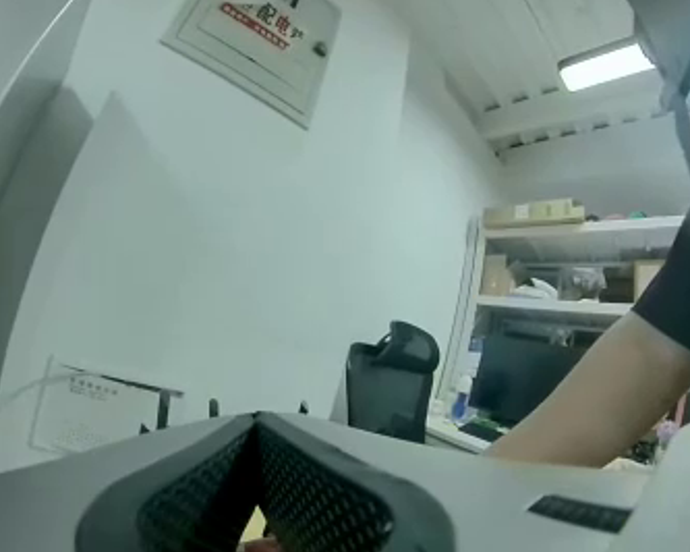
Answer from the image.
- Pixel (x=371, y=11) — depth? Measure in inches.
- Roughly 42.3 inches.
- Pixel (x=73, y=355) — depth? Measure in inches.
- Roughly 18.4 inches.
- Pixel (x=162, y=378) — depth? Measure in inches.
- Roughly 23.7 inches.
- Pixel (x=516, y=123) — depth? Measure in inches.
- Roughly 83.8 inches.
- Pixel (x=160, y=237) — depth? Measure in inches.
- Roughly 23.1 inches.
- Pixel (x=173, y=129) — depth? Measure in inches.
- Roughly 23.1 inches.
